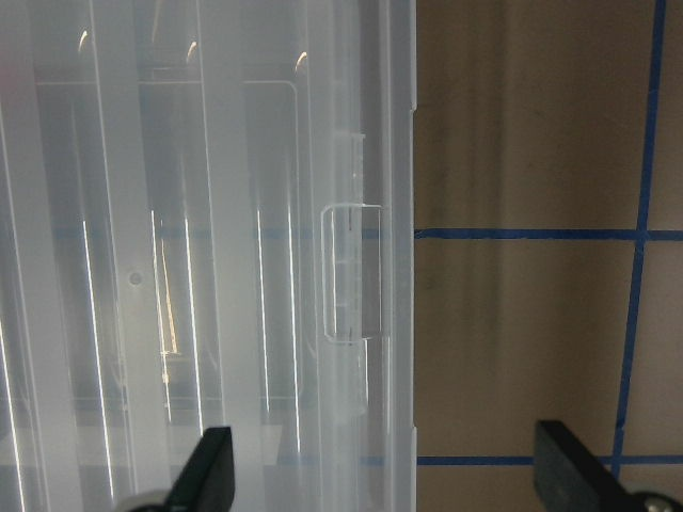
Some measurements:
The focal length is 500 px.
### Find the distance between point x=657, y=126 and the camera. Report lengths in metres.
0.464 metres

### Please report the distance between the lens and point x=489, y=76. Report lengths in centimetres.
45.5 centimetres

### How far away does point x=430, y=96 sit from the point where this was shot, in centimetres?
45.8 centimetres

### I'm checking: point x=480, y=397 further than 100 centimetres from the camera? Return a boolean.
false

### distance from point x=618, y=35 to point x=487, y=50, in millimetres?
121 millimetres

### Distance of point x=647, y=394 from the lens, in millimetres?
506 millimetres

